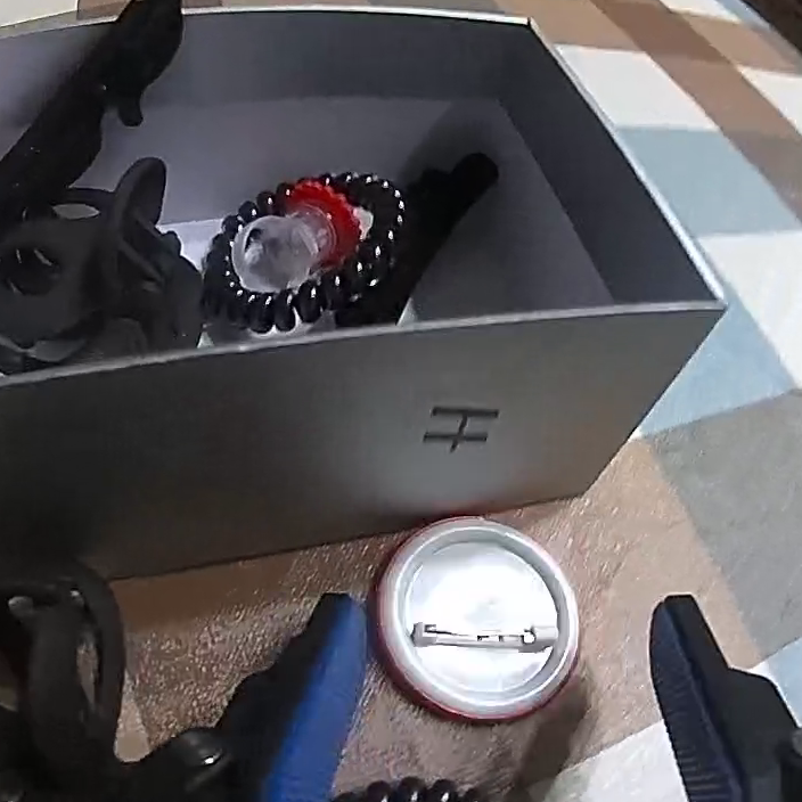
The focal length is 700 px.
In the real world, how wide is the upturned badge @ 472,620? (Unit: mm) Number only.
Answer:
41
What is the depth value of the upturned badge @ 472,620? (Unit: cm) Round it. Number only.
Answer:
13
